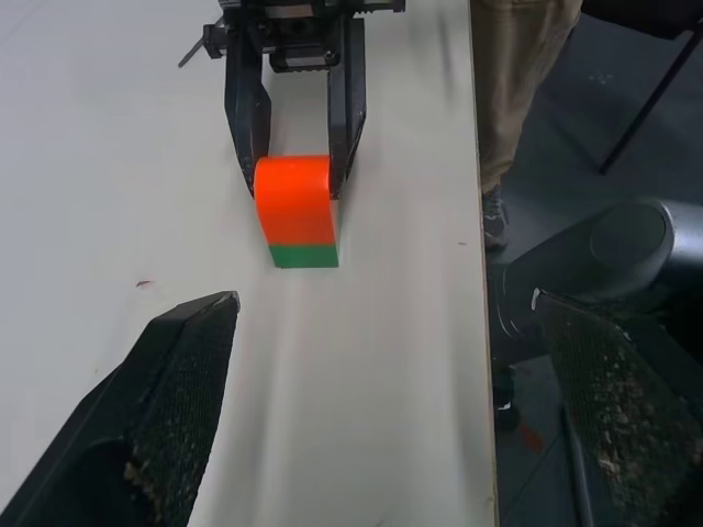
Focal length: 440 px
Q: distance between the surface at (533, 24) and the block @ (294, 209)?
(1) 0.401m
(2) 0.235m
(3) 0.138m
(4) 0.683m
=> 4
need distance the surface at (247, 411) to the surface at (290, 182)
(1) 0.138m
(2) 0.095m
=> 2
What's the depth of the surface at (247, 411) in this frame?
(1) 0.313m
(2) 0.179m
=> 2
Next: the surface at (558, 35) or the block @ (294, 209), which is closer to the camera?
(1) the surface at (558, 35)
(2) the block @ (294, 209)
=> 2
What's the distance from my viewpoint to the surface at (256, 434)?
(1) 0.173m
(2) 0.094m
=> 1
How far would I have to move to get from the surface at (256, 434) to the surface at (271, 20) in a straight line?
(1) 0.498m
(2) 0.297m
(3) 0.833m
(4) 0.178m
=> 4
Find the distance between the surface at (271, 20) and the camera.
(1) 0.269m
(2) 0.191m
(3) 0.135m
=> 2
